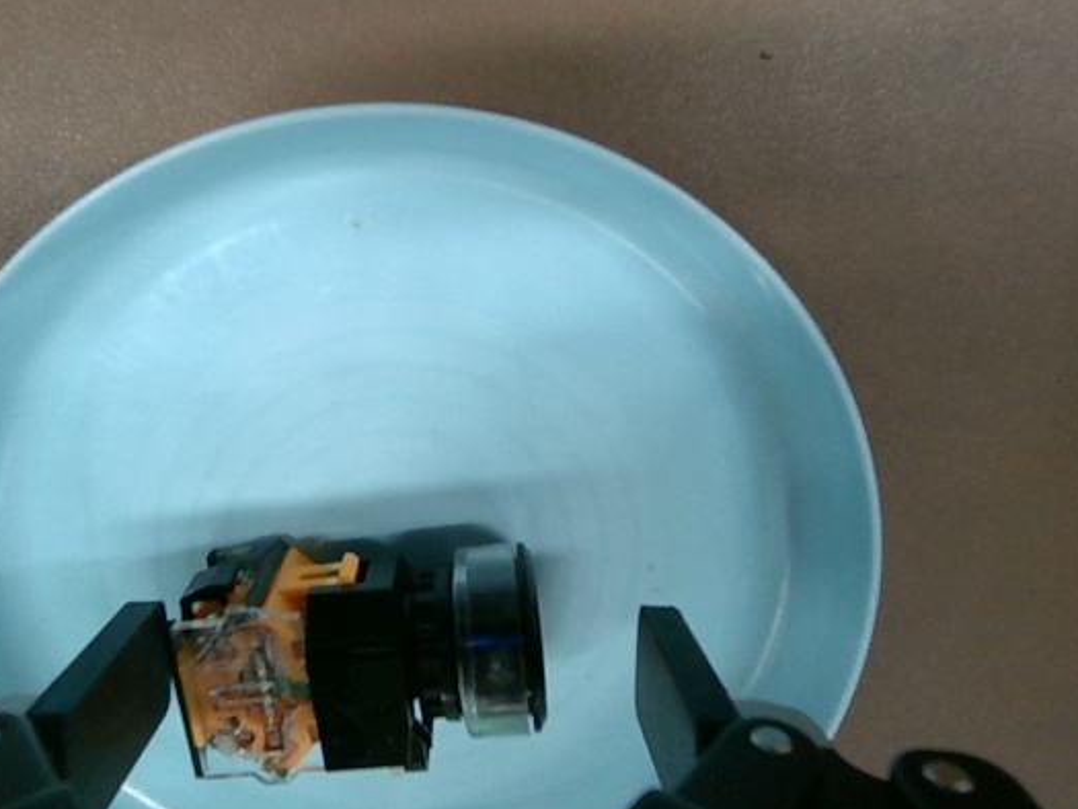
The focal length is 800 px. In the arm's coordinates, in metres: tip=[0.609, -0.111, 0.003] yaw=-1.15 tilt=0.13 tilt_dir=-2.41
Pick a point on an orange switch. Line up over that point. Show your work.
Orange switch: at (327, 666)
Spot straight below the gripper: (402, 648)
Gap right in the picture ≈ -0.013 m
Gap up in the picture ≈ 0.011 m (as if seen from straight overhead; perspective puts the point's pixel below the landing spot)
Picture right, in the arm's axes = (cos(yaw), sin(yaw)) = (cos(-1.15), sin(-1.15)) = (0.408, -0.913)
Picture up, in the arm's axes = (-sin(yaw), cos(yaw)) = (0.913, 0.408)
Move = gap right · picture right + gap up · picture up = -0.013 · (0.408, -0.913) + 0.011 · (0.913, 0.408) = (0.005, 0.016) m
Goal = tip + move = (0.609, -0.111) + (0.005, 0.016) = (0.614, -0.095) m
Length of the move = √(0.005² + 0.016²) = 0.017 m
Lined up to begin with (within 0.02 m)? 0.017 < 0.02, so yes
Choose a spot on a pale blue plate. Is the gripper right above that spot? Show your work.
Pale blue plate: at (405, 296)
Spot straight below the gripper: (402, 648)
Gap right in the picture ≈ 0.003 m
Gap up in the picture ≈ 0.072 m
Picture right, in the arm's axes = (cos(yaw), sin(yaw)) = (cos(-1.15), sin(-1.15)) = (0.408, -0.913)
Picture up, in the arm's axes = (-sin(yaw), cos(yaw)) = (0.913, 0.408)
Move = gap right · picture right + gap up · picture up = 0.003 · (0.408, -0.913) + 0.072 · (0.913, 0.408) = (0.067, 0.027) m
Goal = tip + move = (0.609, -0.111) + (0.067, 0.027) = (0.676, -0.084) m
Length of the move = √(0.067² + 0.027²) = 0.072 m
Lined up (within 0.02 m)? 0.072 ≥ 0.02, so no
